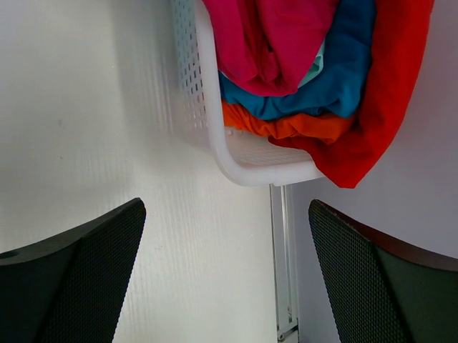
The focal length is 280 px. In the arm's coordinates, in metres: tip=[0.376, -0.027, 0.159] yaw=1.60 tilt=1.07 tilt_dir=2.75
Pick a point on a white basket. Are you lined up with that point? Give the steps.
White basket: at (270, 160)
Spot straight below the gripper: (136, 195)
Gap right in the picture ≈ 0.094 m
Gap up in the picture ≈ 0.033 m
Picture right, in the arm's axes = (cos(yaw), sin(yaw)) = (cos(1.60), sin(1.60)) = (-0.029, 1.000)
Picture up, in the arm's axes = (-sin(yaw), cos(yaw)) = (-1.000, -0.029)
Move = gap right * picture right + gap up * picture up = 0.094 * (-0.029, 1.000) + 0.033 * (-1.000, -0.029) = (-0.036, 0.093) m
Goal = tip + move = (0.376, -0.027) + (-0.036, 0.093) = (0.340, 0.066) m
Distance to move = sqrt((-0.036)^2 + 0.093^2) = 0.100 m
Lined up (within 0.02 m)? 0.100 >= 0.02, so no
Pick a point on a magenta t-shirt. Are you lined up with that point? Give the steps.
Magenta t-shirt: at (268, 39)
Spot straight below the gripper: (136, 195)
Gap right in the picture ≈ 0.061 m
Gap up in the picture ≈ 0.122 m
Picture right, in the arm's axes = (cos(yaw), sin(yaw)) = (cos(1.60), sin(1.60)) = (-0.029, 1.000)
Picture up, in the arm's axes = (-sin(yaw), cos(yaw)) = (-1.000, -0.029)
Move = gap right * picture right + gap up * picture up = 0.061 * (-0.029, 1.000) + 0.122 * (-1.000, -0.029) = (-0.124, 0.057) m
Goal = tip + move = (0.376, -0.027) + (-0.124, 0.057) = (0.252, 0.030) m
Distance to move = sqrt((-0.124)^2 + 0.057^2) = 0.136 m
Lined up (within 0.02 m)? 0.136 >= 0.02, so no
